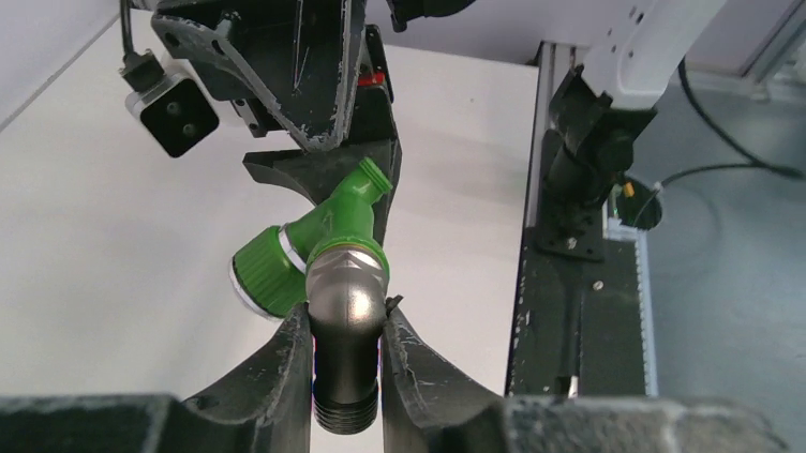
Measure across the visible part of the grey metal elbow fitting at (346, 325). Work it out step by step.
Real size ≈ 5.4 cm
Edges: (346, 245), (346, 434)
Size in pixels = 434 − 245 = 189 px
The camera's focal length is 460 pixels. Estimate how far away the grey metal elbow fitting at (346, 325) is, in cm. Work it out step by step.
Depth = focal length × real size / size in pixels = 460 × 5.4 / 189 = 13.1 cm
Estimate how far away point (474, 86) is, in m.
0.67
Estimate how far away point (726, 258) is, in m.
0.49
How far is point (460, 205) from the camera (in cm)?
54.3
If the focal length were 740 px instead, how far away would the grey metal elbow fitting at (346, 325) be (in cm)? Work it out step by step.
Depth = focal length × real size / size in pixels = 740 × 5.4 / 189 = 21.1 cm
